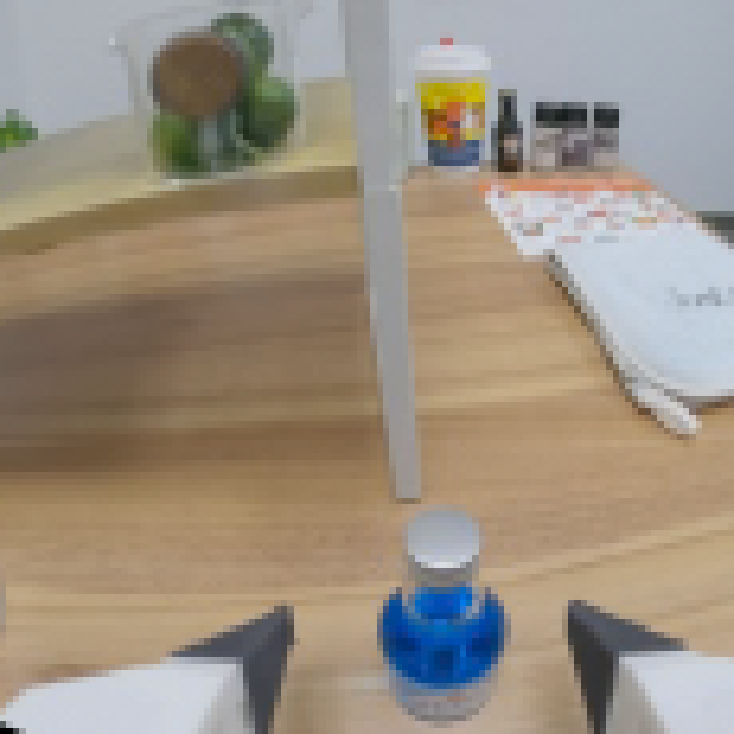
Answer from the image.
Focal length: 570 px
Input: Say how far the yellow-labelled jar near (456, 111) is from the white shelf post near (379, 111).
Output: ~46.1 cm
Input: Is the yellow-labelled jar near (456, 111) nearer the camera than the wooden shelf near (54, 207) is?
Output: No
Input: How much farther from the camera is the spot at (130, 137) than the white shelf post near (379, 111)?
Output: ~10.0 cm
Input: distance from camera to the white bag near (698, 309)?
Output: ~32.9 cm
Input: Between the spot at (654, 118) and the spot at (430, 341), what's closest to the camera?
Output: The spot at (430, 341)
